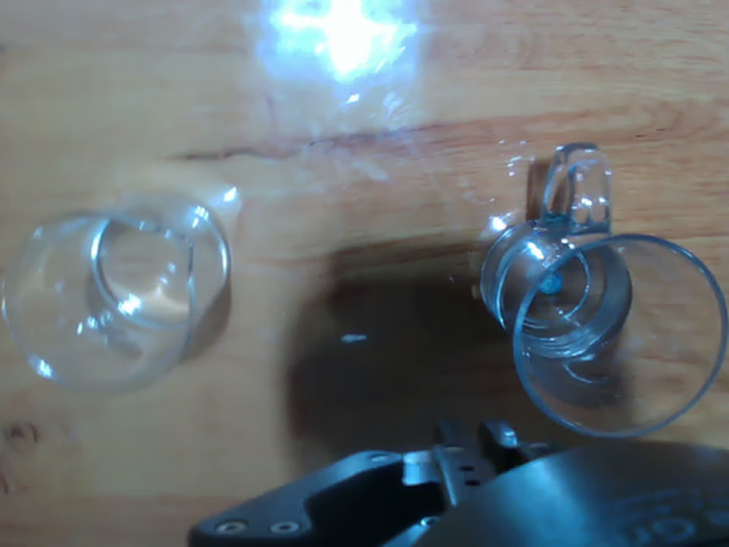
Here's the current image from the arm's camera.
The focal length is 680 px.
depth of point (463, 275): 423 millimeters.
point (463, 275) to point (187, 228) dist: 171 millimeters.
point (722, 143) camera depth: 410 millimeters.
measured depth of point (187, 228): 413 millimeters.
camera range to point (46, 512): 448 millimeters.
